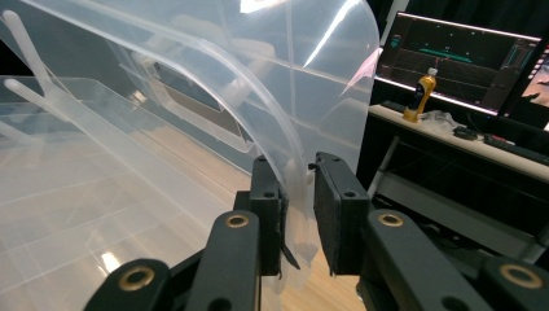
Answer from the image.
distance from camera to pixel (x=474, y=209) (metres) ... 1.6
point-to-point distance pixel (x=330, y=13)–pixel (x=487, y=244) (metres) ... 1.7
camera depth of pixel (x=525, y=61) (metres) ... 1.2
